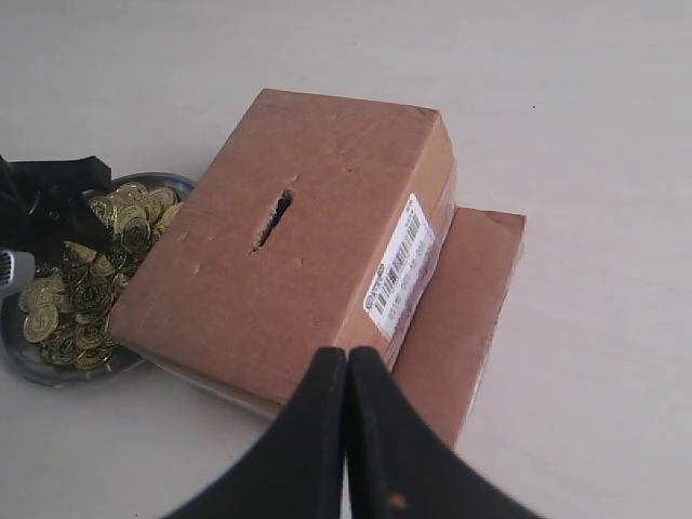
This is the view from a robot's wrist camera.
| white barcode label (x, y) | 399,263 |
